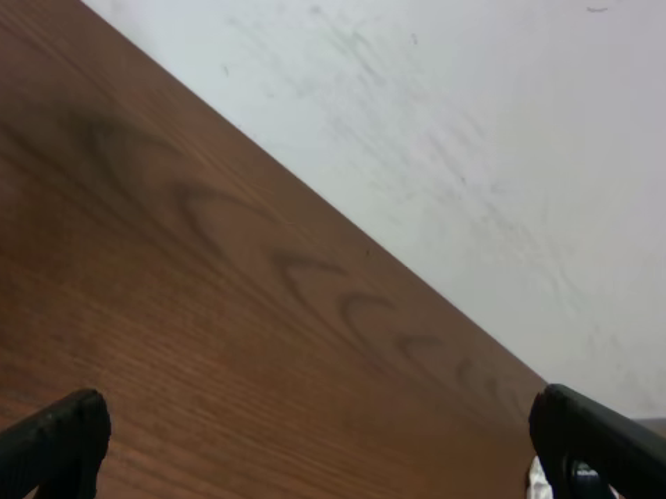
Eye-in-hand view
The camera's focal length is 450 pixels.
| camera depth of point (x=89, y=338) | 287 millimetres |
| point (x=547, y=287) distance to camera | 594 millimetres |
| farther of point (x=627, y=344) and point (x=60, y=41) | Point (x=627, y=344) |
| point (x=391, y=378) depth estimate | 510 millimetres |
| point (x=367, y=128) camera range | 419 millimetres |
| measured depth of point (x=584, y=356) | 742 millimetres |
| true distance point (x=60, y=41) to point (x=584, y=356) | 810 millimetres |
